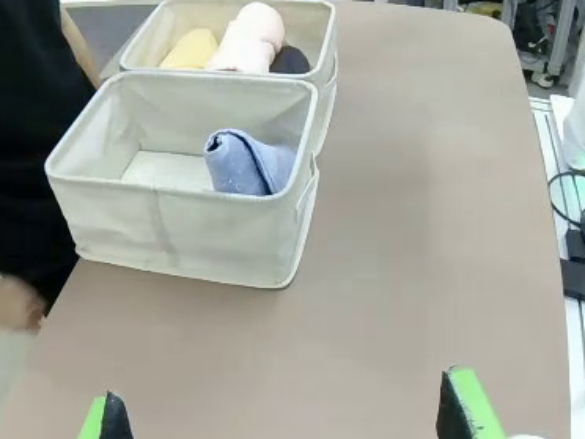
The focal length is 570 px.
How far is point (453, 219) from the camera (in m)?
0.688
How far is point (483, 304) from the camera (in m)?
0.598
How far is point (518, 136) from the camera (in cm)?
78.7
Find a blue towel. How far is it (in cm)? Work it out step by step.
Location: (246, 159)
Edge pixels: (238, 194), (254, 140)
Size in the image = √((254 − 238)² + (194 − 140)²) = 56 px
Actual size ≈ 5.8 cm
Distance = focal length × actual size / size in the image = 570 × 5.8 / 56 = 59.0 cm
